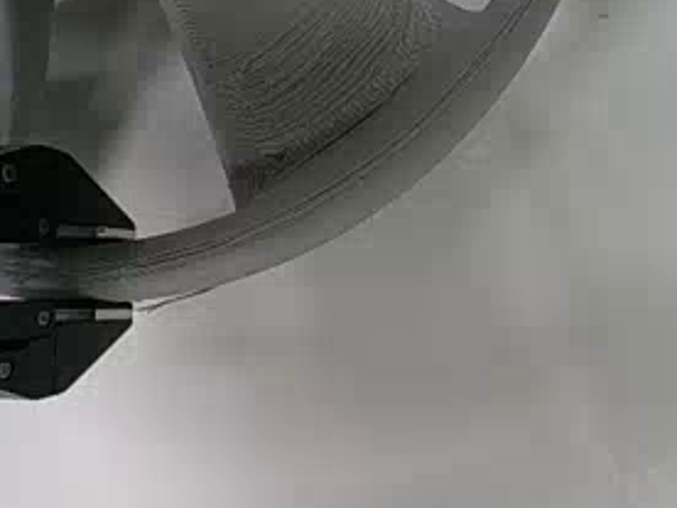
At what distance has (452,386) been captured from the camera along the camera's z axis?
183mm

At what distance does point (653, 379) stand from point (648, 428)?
17 mm

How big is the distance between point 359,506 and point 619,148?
0.510ft

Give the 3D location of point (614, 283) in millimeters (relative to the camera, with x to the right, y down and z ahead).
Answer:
(96, 10, 181)

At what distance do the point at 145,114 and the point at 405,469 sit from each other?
16.1 cm

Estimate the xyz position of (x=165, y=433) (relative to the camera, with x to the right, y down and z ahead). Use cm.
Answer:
(-6.2, 6.5, 18.9)

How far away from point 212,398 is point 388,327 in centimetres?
6.8

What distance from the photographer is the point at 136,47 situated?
0.668ft

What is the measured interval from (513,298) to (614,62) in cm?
9.2

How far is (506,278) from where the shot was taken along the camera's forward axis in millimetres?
184

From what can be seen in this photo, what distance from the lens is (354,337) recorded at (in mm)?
187

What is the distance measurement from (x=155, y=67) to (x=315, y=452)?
0.154 metres

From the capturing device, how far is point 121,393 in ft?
0.629

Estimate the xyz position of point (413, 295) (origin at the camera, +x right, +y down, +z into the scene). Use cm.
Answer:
(2.6, 1.5, 18.7)

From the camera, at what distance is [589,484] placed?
0.577ft

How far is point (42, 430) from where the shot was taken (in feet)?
0.632

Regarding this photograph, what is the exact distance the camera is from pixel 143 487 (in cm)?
18.8

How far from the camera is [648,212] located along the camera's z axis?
0.182m
